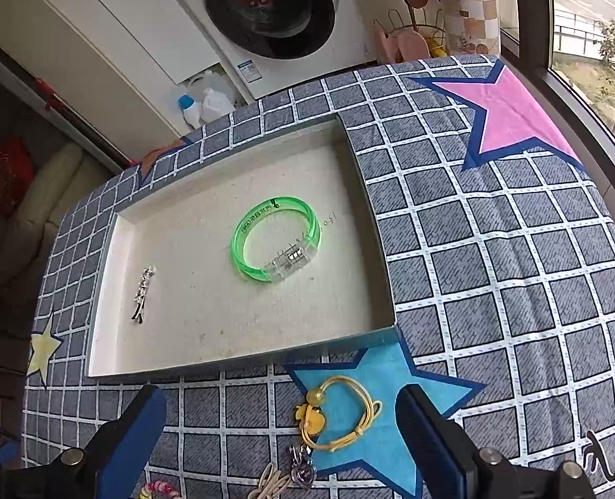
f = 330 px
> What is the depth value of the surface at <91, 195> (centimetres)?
Roughly 48.6 centimetres
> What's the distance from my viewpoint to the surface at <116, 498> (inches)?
Roughly 2.1 inches
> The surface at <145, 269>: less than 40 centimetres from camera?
Yes
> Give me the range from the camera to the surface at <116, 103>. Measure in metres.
Roughly 0.946 metres
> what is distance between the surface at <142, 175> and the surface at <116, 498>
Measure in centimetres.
Roughly 45.7 centimetres
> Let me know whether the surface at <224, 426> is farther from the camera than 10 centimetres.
Yes
